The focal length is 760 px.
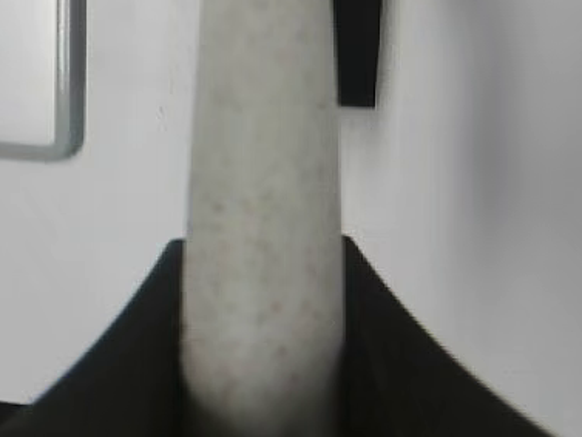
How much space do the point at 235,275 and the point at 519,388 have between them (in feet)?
1.050

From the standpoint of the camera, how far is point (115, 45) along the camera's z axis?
1.123ft

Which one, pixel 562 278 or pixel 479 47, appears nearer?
pixel 479 47

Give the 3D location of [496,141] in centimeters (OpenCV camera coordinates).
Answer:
(9.2, -3.5, 34.2)

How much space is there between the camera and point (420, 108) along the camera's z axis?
1.116 feet

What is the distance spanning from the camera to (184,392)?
0.088 m

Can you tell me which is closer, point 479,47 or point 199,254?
point 199,254

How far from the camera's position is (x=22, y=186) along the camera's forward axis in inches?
14.38

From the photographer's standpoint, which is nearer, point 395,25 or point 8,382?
point 395,25

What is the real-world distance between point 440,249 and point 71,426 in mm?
301

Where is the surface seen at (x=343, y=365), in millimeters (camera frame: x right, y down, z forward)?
(6, 17, 91)

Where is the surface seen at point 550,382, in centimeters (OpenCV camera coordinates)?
(12.2, 7.6, 37.4)

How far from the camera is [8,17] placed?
0.336 metres

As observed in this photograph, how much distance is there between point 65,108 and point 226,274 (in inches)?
11.12

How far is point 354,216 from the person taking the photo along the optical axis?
1.173 ft

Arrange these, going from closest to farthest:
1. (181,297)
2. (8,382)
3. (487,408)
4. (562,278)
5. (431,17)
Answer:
1. (487,408)
2. (181,297)
3. (431,17)
4. (562,278)
5. (8,382)

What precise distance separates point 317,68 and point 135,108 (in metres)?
0.271

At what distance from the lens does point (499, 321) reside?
0.367 meters

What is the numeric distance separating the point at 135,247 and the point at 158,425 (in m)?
0.303

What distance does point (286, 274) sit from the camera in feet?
0.284

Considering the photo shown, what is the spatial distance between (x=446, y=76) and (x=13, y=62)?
0.198 metres

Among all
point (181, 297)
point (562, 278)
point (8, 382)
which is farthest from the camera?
point (8, 382)

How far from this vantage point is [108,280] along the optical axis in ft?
1.235
